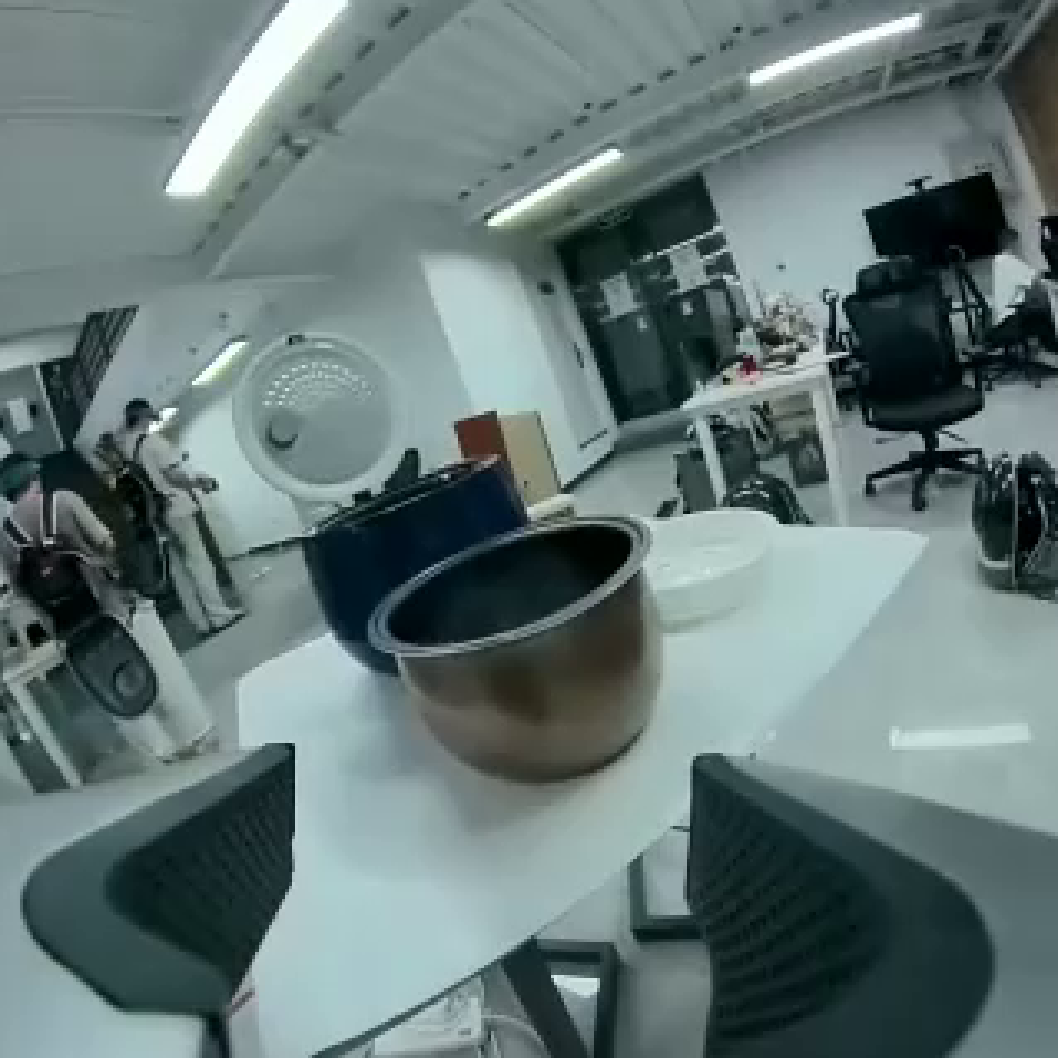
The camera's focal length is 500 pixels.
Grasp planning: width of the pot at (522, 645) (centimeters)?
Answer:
18.5 centimeters
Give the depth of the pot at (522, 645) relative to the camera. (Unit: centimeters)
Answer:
31.0 centimeters
